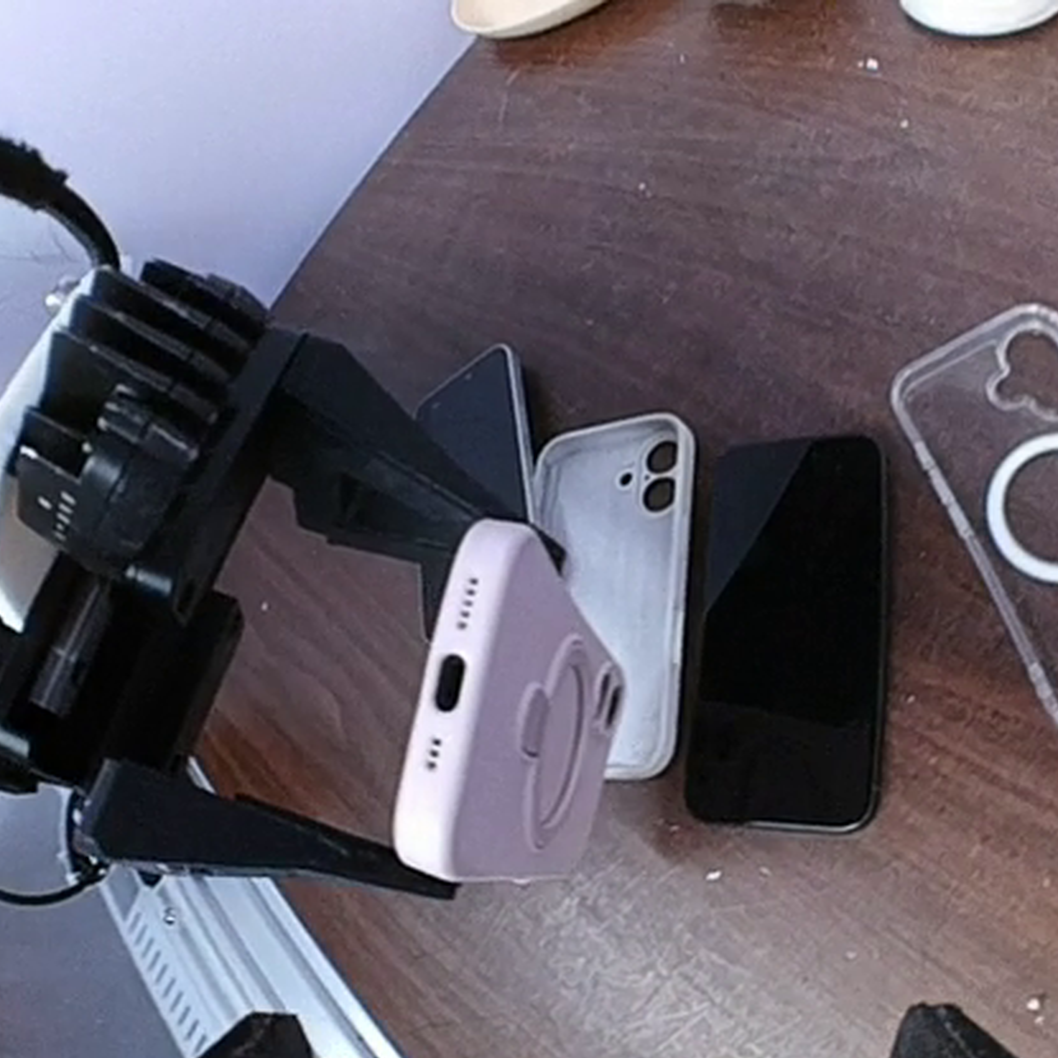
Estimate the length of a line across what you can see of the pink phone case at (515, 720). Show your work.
Physical size ~ 6.9 cm
Edge pixels: (478, 881), (553, 561)
Apparent size = sqrt((553 - 478)**2 + (881 - 561)**2) = 329 px
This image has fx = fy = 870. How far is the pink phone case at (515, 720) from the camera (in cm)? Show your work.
Distance = focal length * physical size / apparent size = 870 * 6.9 / 329 = 18.2 cm
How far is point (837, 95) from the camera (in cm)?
37.8
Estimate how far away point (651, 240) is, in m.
0.411
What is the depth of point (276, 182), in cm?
59.9
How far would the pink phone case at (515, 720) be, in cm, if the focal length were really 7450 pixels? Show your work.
Distance = focal length * physical size / apparent size = 7450 * 6.9 / 329 = 156.2 cm
